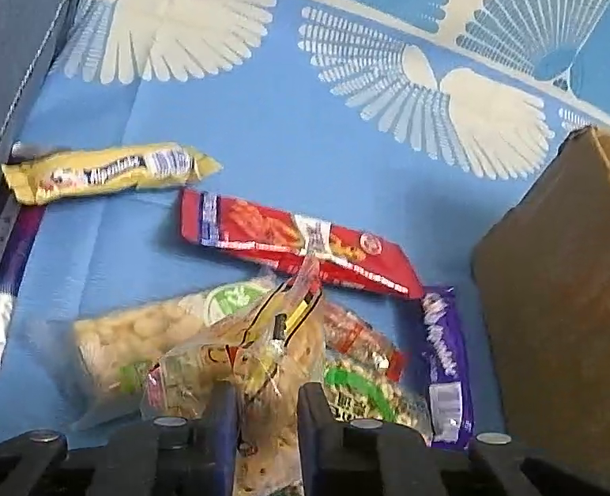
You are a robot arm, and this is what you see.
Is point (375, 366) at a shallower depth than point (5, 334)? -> no
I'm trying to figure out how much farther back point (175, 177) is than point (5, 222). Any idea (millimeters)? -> around 44 millimeters
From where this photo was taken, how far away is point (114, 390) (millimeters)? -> around 226 millimeters
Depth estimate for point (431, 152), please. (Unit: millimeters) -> around 466 millimeters
